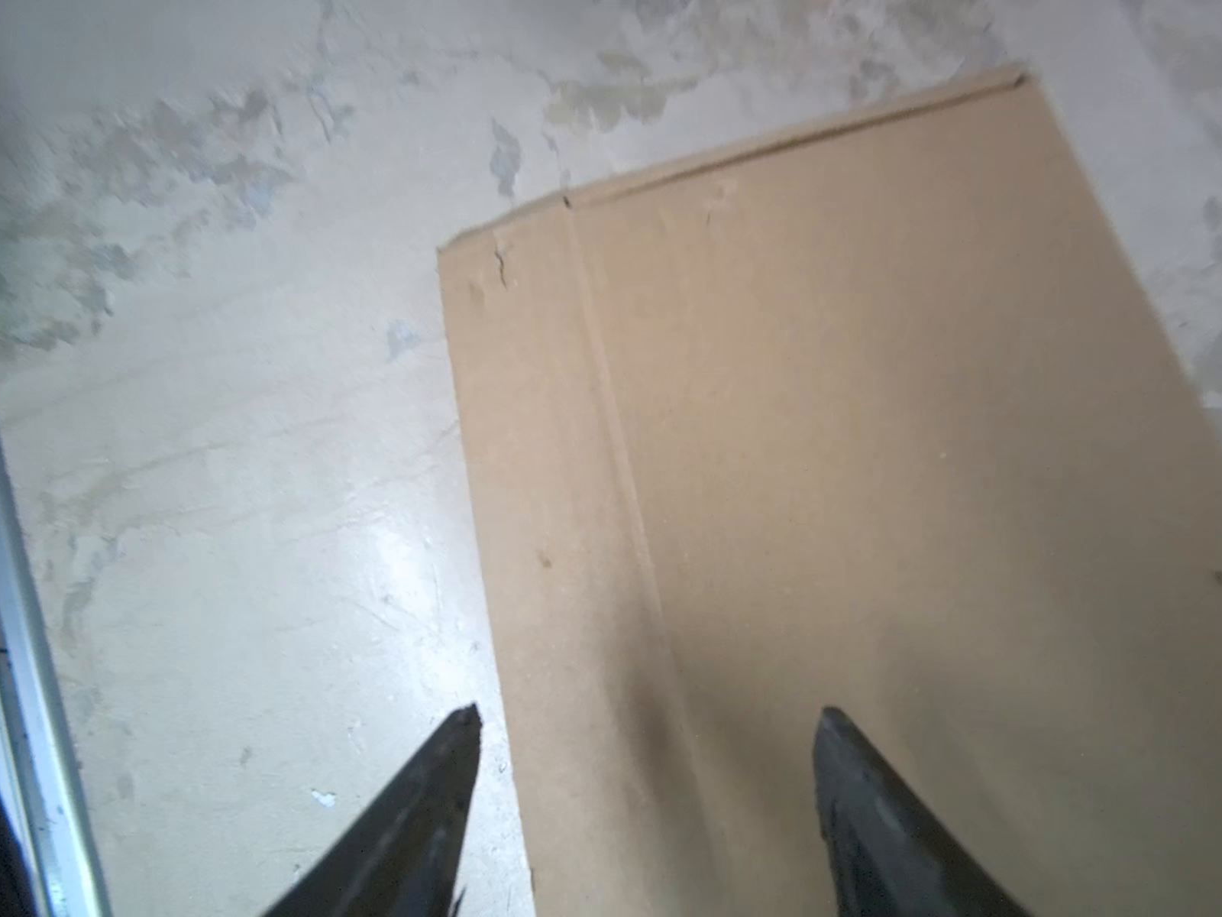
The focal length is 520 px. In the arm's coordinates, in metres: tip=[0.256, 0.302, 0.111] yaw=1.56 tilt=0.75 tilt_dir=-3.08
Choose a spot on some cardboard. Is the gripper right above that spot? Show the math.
Cardboard: at (848, 466)
Where the gripper would land: (650, 703)
Gap right in the picture ≈ 0.057 m
Gap up in the picture ≈ 0.060 m
Picture right, in the arm's axes = (cos(yaw), sin(yaw)) = (cos(1.56), sin(1.56)) = (0.011, 1.000)
Picture up, in the arm's axes = (-sin(yaw), cos(yaw)) = (-1.000, 0.011)
Move = gap right × picture right + gap up × picture up = 0.057 × (0.011, 1.000) + 0.060 × (-1.000, 0.011) = (-0.059, 0.058) m
New position = tip + move = (0.256, 0.302) + (-0.059, 0.058) = (0.197, 0.360) m
Distance to move = √((-0.059)² + 0.058²) = 0.083 m
Lined up (within 0.02 m)? 0.083 ≥ 0.02, so no
